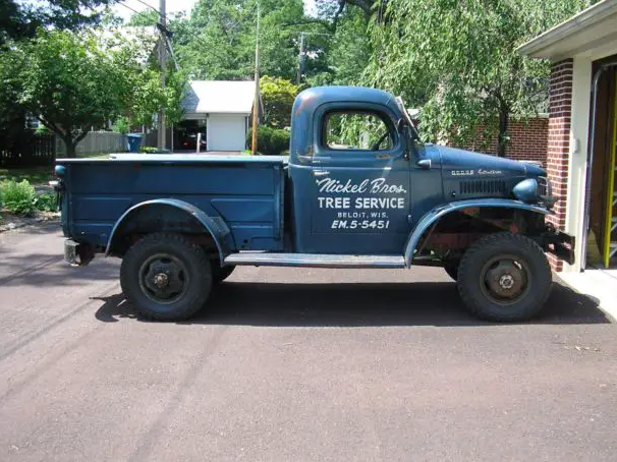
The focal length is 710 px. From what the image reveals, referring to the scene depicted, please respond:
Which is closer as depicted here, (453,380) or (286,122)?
(453,380)

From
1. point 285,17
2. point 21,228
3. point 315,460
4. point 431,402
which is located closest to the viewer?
point 315,460

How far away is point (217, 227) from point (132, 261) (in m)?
0.91

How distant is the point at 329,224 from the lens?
7090mm

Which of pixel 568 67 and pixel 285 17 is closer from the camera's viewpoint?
pixel 568 67

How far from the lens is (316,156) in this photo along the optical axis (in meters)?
7.06

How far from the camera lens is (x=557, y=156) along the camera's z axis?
924cm

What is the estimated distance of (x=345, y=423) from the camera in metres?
4.59

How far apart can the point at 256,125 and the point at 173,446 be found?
117ft

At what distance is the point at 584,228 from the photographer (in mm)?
8883

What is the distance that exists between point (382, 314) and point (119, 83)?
1656 centimetres

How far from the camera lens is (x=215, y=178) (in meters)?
6.97

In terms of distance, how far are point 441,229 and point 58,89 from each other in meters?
16.2

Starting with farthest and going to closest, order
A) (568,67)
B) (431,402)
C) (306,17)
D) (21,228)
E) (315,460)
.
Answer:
1. (306,17)
2. (21,228)
3. (568,67)
4. (431,402)
5. (315,460)

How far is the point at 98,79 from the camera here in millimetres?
20807

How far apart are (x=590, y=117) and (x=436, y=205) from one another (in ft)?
9.68

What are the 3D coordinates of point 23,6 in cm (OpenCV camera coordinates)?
(-1101, -868, 2741)

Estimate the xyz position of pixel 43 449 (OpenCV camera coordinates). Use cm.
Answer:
(-158, 131, 422)

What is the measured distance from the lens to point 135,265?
6.96m

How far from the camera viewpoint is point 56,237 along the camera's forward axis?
41.1ft

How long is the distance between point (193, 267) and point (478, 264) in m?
2.78

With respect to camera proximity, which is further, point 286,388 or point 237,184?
point 237,184

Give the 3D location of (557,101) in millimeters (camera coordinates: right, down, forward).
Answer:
(3297, -1719, 9377)
